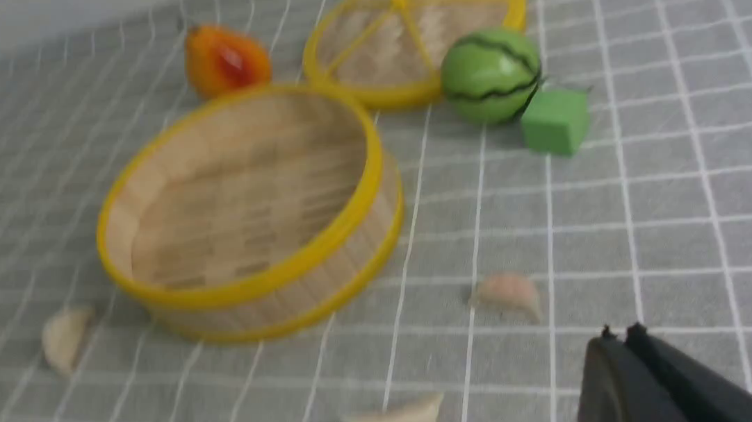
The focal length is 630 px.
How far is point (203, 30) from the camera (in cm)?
57.4
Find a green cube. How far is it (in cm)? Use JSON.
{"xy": [554, 120], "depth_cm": 43.4}
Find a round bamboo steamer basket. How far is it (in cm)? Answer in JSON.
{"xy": [252, 215], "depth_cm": 47.9}
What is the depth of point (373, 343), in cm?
40.9
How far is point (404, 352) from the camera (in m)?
0.397
